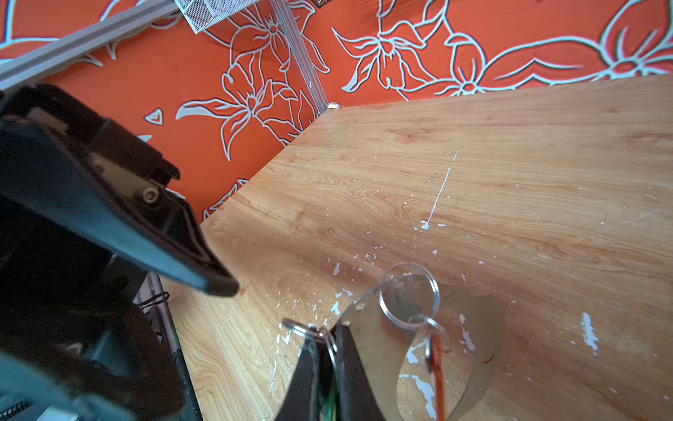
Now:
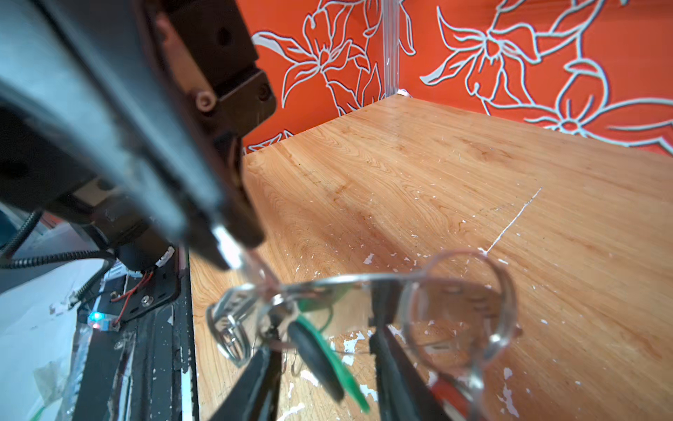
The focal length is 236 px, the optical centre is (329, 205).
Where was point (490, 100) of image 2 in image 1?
[403, 87]
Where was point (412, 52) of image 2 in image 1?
[327, 69]
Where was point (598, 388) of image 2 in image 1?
[527, 299]
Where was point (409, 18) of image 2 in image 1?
[314, 43]
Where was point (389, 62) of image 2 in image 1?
[312, 85]
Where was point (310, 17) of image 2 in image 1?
[226, 74]
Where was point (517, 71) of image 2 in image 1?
[413, 58]
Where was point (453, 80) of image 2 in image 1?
[368, 82]
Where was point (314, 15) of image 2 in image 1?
[229, 71]
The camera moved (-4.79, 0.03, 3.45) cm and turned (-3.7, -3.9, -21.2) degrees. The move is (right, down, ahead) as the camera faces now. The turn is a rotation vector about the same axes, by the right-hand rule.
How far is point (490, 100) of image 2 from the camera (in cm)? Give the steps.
Match in image 1: (403, 87)
Lens distortion: small, but non-square pixels can throw off triangulation
Estimated depth ≈ 59.0 cm
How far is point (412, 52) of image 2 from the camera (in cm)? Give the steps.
Match in image 1: (327, 69)
Lens distortion: small, but non-square pixels can throw off triangulation
Estimated depth ≈ 73.3 cm
